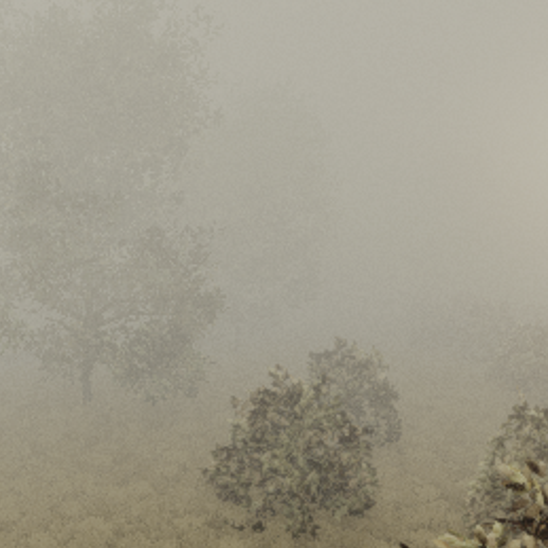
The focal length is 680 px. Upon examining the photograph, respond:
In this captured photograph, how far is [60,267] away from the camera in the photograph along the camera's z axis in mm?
25895

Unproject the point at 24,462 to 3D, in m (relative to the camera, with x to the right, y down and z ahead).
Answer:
(-7.83, 5.92, 19.73)

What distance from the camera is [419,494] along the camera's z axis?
1681cm

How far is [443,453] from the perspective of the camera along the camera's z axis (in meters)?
20.7

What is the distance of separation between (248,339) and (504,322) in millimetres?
24142

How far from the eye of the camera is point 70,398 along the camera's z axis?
31076 millimetres

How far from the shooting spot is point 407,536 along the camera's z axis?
14.4m

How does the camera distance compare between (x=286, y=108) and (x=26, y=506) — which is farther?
(x=286, y=108)

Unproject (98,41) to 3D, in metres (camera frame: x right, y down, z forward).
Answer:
(-6.62, -8.47, 25.64)

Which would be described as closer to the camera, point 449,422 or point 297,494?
point 297,494

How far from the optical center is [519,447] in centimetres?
1260

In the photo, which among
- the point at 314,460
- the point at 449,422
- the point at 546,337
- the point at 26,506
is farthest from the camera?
the point at 546,337

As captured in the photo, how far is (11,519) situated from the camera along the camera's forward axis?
585 inches

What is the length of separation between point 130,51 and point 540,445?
70.3 ft

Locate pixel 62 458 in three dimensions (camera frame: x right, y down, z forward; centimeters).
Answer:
(-646, 565, 1946)

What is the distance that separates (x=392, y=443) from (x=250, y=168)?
29802mm

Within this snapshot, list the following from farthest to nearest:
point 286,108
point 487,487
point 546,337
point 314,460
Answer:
point 286,108
point 546,337
point 314,460
point 487,487

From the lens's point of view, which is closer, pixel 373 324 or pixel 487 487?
pixel 487 487

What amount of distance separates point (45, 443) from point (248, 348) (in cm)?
2900

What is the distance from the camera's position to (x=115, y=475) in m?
18.0
